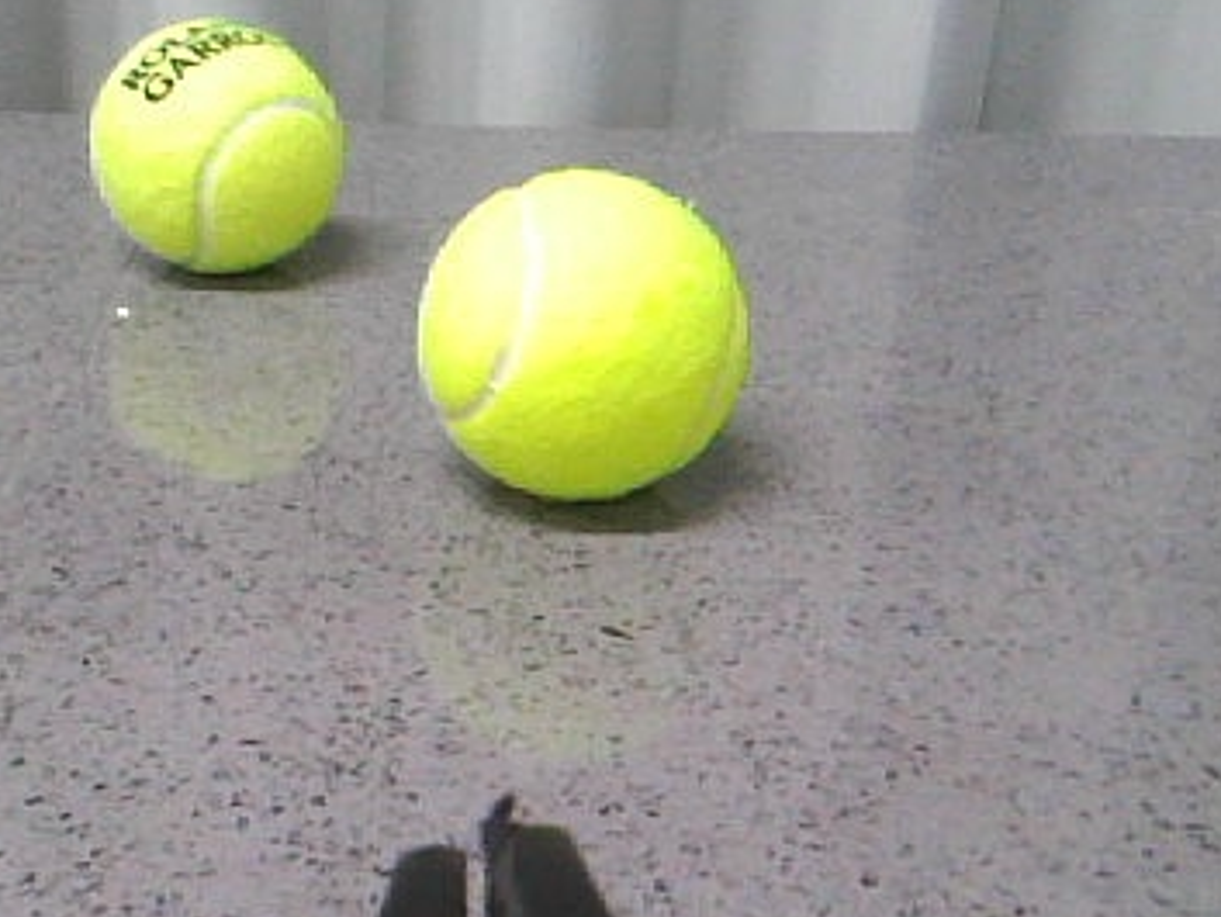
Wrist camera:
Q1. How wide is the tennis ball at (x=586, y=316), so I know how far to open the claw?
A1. 64 mm

